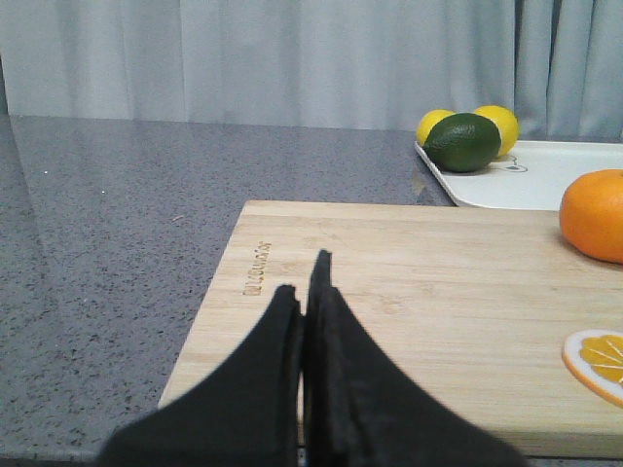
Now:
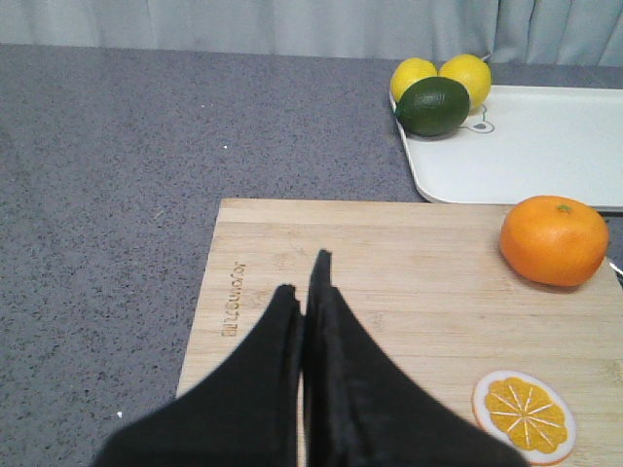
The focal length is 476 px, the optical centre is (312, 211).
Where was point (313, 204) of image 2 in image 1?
[345, 205]
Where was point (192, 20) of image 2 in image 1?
[223, 94]
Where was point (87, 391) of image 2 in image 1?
[74, 350]
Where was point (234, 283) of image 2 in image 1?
[258, 256]
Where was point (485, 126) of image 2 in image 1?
[518, 168]
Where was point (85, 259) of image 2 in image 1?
[93, 246]
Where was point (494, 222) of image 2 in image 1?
[548, 221]
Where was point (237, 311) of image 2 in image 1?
[261, 277]
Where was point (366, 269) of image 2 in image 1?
[409, 250]
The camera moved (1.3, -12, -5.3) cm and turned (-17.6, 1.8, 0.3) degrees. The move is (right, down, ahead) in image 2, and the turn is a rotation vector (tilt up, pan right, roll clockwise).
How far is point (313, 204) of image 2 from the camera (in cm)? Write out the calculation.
Same point in image 1: (345, 205)
Lens distortion: small
Without the rotation = (345, 205) rotated by (17.6, -1.8, -0.3) degrees = (331, 53)
Shift in y = 53 - 204 = -151 px
Pixels from centre = 53 - 211 = -158 px
Depth = (focal length * move down - pixels from centre * move ahead) / shift = (476 * (-12) - (-158) * (-5.3)) / (-151) = (-5712 - 837.4) / (-151) = -6549.4 / (-151) = 43.4 cm
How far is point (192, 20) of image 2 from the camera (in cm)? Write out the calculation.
Same point in image 1: (223, 94)
Lens distortion: small
Without the rotation = (223, 94) rotated by (17.6, -1.8, -0.3) degrees = (193, -81)
Shift in y = -81 - 20 = -101 px
Pixels from centre = -81 - 211 = -292 px
Depth = (focal length * move down - pixels from centre * move ahead) / shift = (476 * (-12) - (-292) * (-5.3)) / (-101) = (-5712 - 1547.6) / (-101) = -7259.6 / (-101) = 71.9 cm
